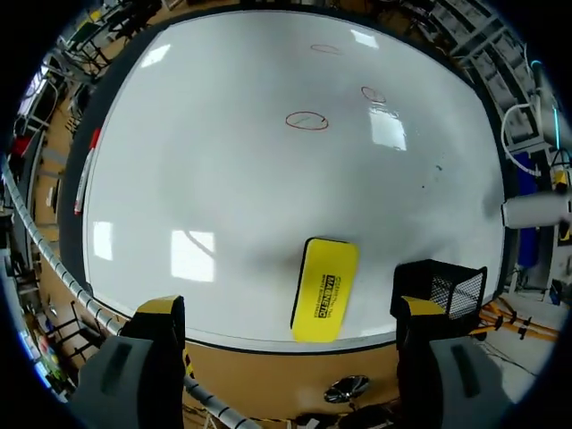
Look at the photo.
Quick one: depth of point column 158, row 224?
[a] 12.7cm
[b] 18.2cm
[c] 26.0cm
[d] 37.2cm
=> b
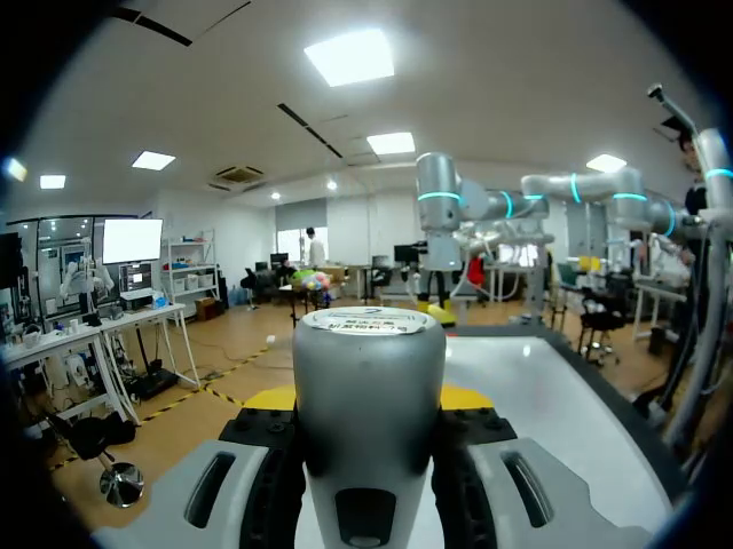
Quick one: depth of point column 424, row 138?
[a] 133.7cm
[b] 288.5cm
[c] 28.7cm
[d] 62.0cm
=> b
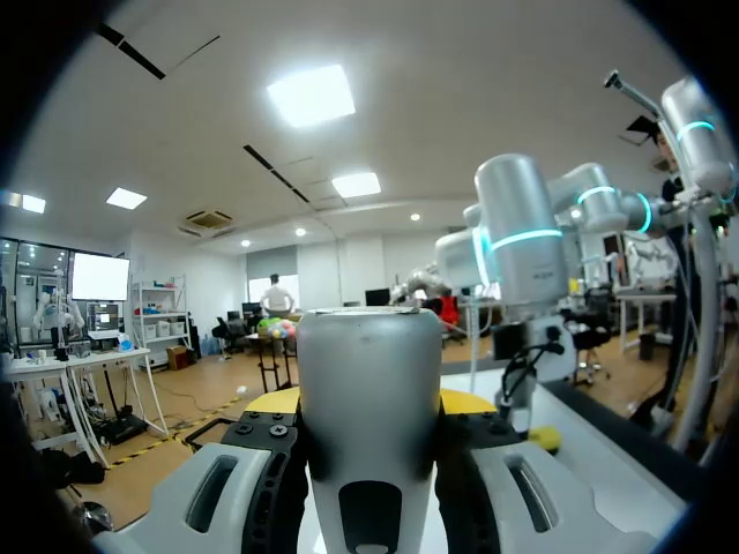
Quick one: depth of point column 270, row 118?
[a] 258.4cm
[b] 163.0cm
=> b
